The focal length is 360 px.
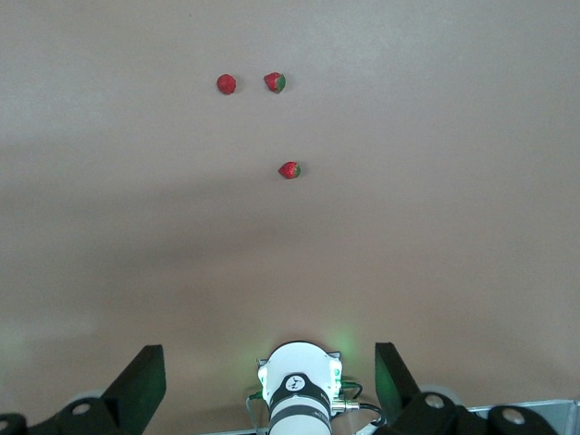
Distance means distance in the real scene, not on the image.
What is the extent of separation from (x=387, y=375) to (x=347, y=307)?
0.66 metres

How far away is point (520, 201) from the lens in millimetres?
684

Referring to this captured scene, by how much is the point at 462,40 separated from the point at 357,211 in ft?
1.14

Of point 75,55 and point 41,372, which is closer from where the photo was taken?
point 75,55

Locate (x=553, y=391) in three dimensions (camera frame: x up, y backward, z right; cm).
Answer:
(-40.6, -82.3, 61.7)

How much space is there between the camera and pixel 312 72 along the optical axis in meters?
0.62

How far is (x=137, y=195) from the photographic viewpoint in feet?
2.31

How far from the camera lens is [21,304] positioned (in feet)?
2.58

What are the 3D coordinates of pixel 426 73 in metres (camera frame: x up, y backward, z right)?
(0.250, -0.618, 0.238)

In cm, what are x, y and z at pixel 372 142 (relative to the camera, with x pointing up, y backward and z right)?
(13.9, -65.8, 15.2)

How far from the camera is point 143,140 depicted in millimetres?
669

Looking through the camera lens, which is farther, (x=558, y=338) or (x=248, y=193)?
(x=558, y=338)

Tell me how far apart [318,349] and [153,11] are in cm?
72.7

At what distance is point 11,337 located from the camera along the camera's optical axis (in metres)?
0.81

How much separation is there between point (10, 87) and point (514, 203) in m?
0.96

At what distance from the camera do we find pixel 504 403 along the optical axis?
0.84 meters

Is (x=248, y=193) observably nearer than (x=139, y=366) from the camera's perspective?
No

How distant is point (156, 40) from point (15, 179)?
395 mm

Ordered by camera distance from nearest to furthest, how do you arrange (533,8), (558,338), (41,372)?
(533,8) → (558,338) → (41,372)

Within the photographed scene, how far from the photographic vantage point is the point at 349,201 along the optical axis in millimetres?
694

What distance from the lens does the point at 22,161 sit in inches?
27.11

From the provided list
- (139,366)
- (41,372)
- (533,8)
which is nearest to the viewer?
(139,366)

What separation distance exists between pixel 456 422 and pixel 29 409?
112.3 cm
